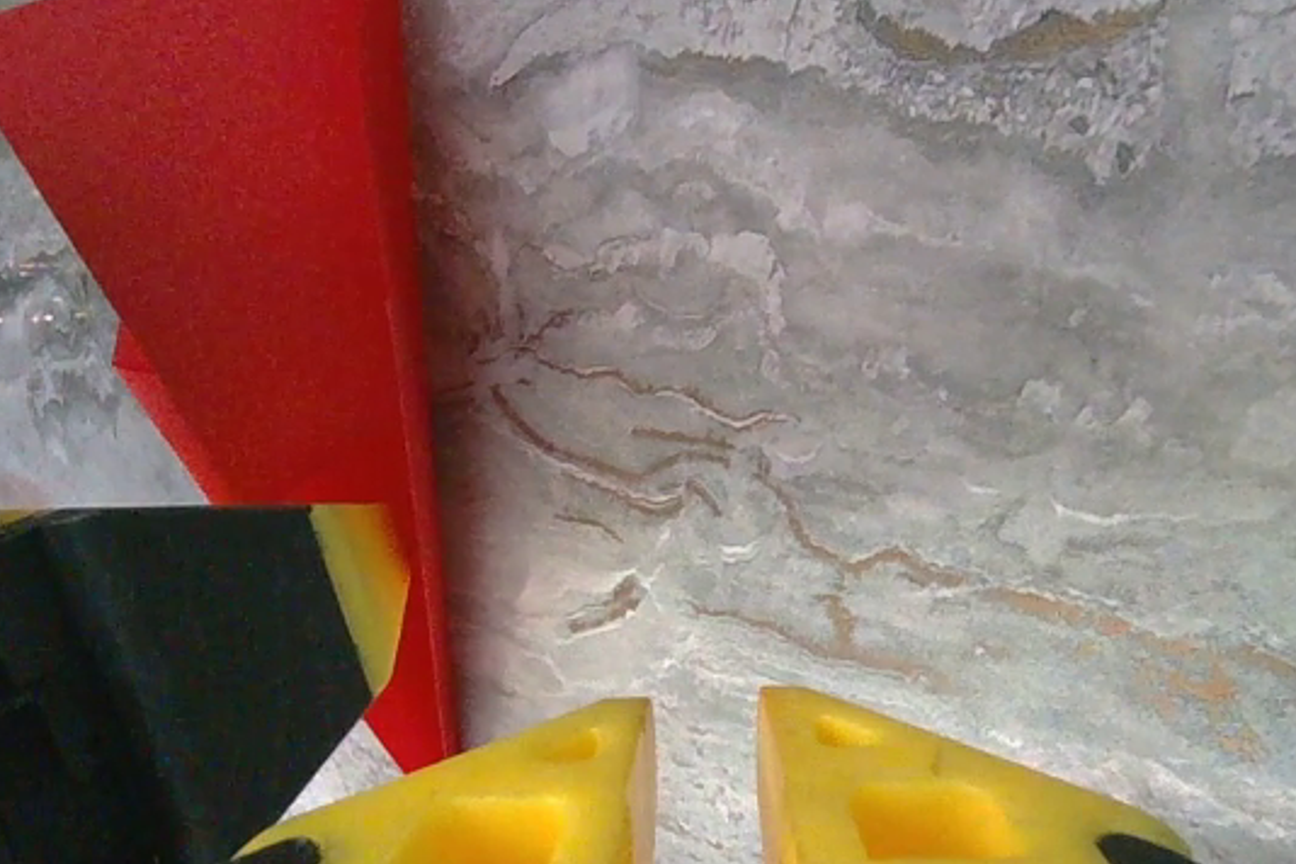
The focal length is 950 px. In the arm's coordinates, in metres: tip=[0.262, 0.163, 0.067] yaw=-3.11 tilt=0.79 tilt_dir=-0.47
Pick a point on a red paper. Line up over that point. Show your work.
Red paper: pixel (200, 105)
Where the gripper would land: (956, 601)
Offset right in the picture ≈ -0.161 m
Offset up in the picture ≈ 0.087 m
Picture right, in the arm's axes = (cos(yaw), sin(yaw)) = (cos(-3.11), sin(-3.11)) = (-1.000, -0.032)
Picture up, in the arm's axes = (-sin(yaw), cos(yaw)) = (0.032, -1.000)
Move = offset right * picture right + offset up * picture up = -0.161 * (-1.000, -0.032) + 0.087 * (0.032, -1.000) = (0.164, -0.082) m
New position = tip + move = (0.262, 0.163) + (0.164, -0.082) = (0.426, 0.081) m
Distance to move = sqrt(0.164^2 + (-0.082)^2) = 0.183 m
Lined up before the move (within 0.02 m)? 0.183 >= 0.02, so no
